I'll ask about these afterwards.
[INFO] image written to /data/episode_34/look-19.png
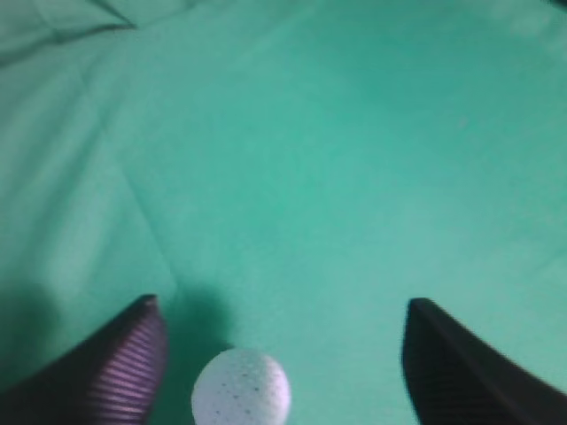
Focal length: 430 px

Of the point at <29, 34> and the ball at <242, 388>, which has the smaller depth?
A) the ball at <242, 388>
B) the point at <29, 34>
A
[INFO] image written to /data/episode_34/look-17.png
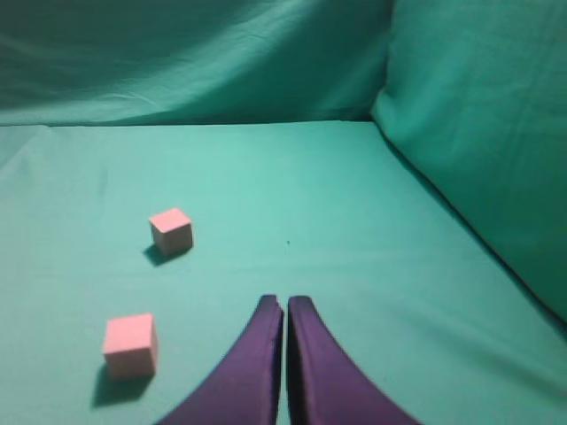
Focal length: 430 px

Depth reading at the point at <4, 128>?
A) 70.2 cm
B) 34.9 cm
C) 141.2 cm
A
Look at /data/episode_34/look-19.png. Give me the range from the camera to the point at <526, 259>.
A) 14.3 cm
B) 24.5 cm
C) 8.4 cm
B
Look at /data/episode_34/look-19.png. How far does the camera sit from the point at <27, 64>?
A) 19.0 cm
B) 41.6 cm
B
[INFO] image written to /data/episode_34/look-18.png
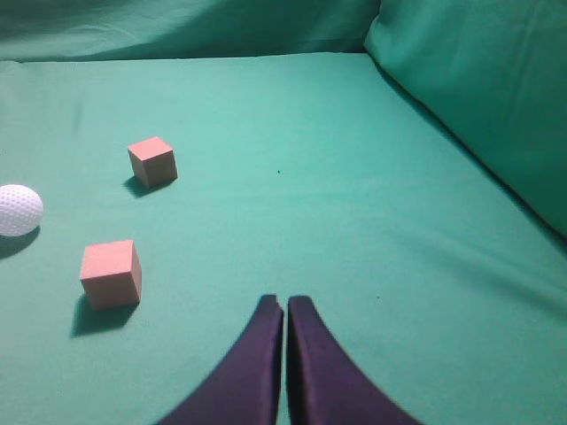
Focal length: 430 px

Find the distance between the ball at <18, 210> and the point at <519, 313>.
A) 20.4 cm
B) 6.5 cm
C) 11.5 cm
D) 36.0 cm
D
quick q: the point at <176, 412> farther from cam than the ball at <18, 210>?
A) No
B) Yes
A
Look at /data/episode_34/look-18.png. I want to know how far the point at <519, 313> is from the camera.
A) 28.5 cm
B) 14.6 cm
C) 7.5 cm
A
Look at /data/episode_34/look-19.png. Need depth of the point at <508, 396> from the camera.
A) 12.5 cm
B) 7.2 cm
B
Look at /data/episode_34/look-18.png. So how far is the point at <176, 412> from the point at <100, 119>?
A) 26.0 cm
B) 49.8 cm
B
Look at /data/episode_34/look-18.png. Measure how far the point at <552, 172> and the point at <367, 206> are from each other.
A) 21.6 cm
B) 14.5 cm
B
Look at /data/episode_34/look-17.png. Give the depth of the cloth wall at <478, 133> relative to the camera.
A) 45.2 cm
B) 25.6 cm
A
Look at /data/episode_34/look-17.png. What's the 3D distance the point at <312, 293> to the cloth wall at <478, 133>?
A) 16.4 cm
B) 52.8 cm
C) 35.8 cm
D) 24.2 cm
D
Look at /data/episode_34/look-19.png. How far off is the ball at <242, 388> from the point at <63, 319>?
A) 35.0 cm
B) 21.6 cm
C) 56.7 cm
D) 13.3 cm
D
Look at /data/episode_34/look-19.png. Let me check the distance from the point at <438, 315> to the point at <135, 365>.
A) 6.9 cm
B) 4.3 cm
A
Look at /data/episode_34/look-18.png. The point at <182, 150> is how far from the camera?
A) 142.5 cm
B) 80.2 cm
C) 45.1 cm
C
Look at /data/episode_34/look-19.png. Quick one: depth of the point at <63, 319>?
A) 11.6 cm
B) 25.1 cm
B
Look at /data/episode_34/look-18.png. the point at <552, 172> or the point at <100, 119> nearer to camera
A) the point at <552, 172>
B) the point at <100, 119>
A
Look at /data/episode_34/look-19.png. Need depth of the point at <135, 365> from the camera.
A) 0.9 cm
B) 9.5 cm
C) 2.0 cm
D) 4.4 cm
B
